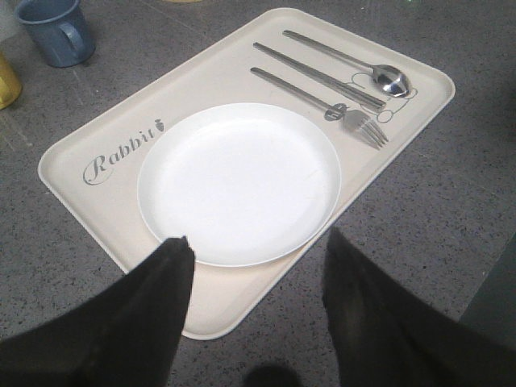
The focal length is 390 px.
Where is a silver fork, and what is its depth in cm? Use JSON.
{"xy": [357, 118], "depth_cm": 41.8}
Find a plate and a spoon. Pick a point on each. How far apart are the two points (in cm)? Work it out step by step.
Plate: at (240, 179), depth ≈ 37.4 cm
Spoon: at (393, 82), depth ≈ 43.9 cm
Offset across the image ≈ 19.7 cm
Depth offset = 43.9 - 37.4 = 6.5 cm
Straight-line distance = √(offset across the image² + depth offset²) = √(19.7² + 6.5²) = 20.7 cm
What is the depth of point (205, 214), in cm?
35.2
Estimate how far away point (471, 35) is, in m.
0.497
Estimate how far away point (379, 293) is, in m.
0.085
